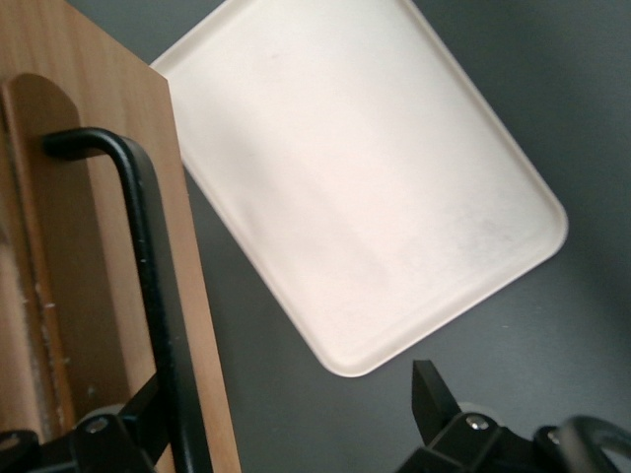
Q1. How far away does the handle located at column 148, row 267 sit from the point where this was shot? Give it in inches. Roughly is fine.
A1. about 5 inches

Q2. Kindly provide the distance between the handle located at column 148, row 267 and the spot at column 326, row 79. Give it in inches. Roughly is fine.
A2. about 12 inches

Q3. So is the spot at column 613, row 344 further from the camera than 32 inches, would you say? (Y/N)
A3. N

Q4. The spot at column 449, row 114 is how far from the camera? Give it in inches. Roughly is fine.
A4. about 14 inches

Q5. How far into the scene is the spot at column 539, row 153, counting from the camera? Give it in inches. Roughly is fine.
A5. about 14 inches

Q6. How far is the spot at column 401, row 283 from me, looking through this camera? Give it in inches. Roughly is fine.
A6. about 15 inches

